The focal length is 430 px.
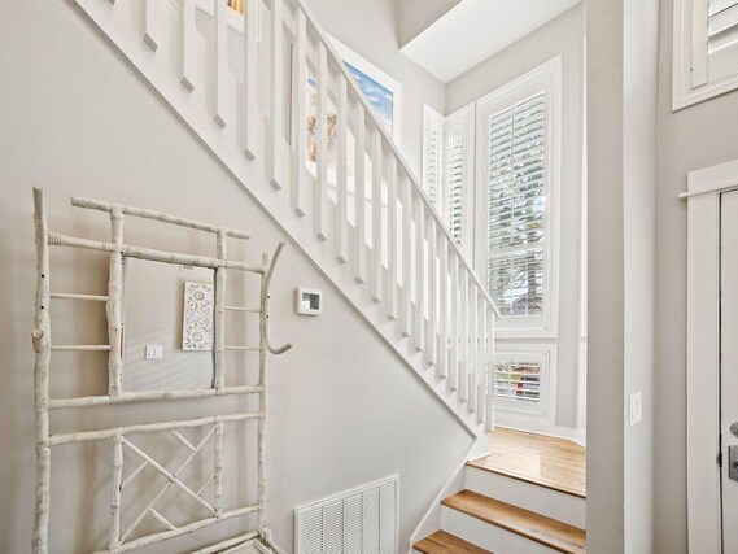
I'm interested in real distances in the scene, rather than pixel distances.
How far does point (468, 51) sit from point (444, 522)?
151 inches

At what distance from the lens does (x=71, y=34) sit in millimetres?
1329

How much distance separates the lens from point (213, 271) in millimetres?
1554

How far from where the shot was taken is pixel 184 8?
1.54 metres

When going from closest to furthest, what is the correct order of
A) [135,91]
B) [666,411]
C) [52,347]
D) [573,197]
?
[52,347]
[135,91]
[666,411]
[573,197]

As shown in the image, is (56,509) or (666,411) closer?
(56,509)

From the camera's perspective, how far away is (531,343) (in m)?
3.60

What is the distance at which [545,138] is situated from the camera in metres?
3.58

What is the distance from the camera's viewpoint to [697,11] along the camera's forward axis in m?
1.85

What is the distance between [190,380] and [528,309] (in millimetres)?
2917

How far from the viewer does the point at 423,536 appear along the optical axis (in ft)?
7.94

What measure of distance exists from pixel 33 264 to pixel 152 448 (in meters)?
0.68

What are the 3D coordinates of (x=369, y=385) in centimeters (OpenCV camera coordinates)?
(0, 54, 215)

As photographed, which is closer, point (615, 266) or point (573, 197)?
point (615, 266)

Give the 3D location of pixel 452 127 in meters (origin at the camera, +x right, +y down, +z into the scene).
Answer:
(0.83, -1.50, 4.35)

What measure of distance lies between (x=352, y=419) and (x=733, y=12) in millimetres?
2329

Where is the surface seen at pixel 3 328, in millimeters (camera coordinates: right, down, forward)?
(-1017, 144, 1187)

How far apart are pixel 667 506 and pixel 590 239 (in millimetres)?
1156

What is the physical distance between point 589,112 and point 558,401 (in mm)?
2373

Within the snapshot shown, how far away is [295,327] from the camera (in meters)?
1.85

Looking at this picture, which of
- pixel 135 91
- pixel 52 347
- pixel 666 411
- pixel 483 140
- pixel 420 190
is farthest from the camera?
pixel 483 140

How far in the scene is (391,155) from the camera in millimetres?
2316

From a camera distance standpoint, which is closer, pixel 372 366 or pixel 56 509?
pixel 56 509
